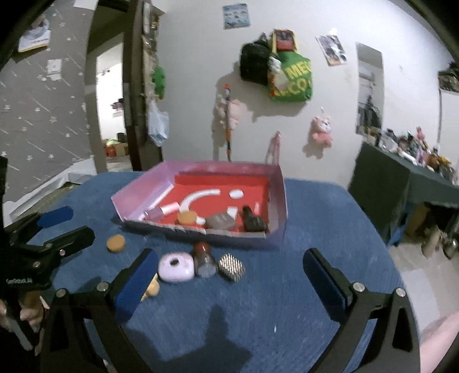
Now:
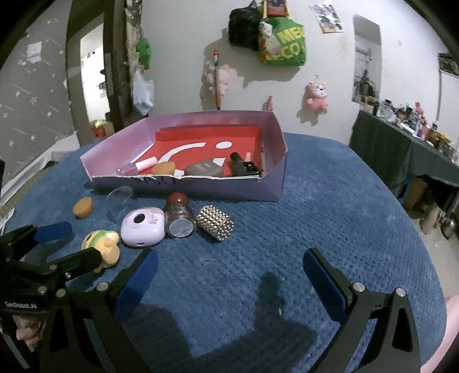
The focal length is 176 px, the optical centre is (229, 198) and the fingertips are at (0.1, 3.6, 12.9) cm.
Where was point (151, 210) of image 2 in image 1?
[183, 256]
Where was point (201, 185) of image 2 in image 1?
[220, 237]
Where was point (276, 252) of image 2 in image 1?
[275, 289]
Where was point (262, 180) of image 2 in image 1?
[268, 238]
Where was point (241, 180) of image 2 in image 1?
[252, 238]
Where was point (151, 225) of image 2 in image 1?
[184, 268]
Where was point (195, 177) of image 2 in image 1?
[216, 232]
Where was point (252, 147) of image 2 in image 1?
[261, 197]
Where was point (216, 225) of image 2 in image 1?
[233, 271]
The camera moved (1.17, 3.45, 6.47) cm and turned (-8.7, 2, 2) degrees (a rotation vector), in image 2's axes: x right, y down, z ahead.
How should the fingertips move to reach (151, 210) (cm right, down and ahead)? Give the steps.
In image 1: (183, 256)
Lens distortion: small
With the camera's turn undone = (183, 256) rotated by (8.7, -2, -2) degrees = (180, 230)
Parallax in x = 180 − 151 = 29 px
Pixels from centre = 180 − 229 = -49 px
Depth = (focal length × move right − pixels from centre × move ahead) / parallax = (176 × 1.17 − (-49) × 6.47) / 29 = (205.92 − (-317.03)) / 29 = 522.95 / 29 = 18.0 cm
Right of the camera ≈ -8.6 cm
Down from the camera ≈ 1.3 cm
From the fingertips = (right, down, depth) − fingertips = (-8.6, 1.3, 18.0) − (0.1, 3.6, 12.9) = (-8.7, -2.3, 5.1) cm
Would closing now pinch that exact spot? no
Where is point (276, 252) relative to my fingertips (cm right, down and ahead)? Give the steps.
In image 1: (275, 289)
Lens distortion: too large to triangulate
Depth ≈ 15.5 cm
Right of the camera ≈ 4.4 cm
Down from the camera ≈ 5.0 cm
From the fingertips = (right, down, depth) − fingertips = (4.4, 5.0, 15.5) − (0.1, 3.6, 12.9) = (4.3, 1.4, 2.6) cm
Would closing now pinch that exact spot? no
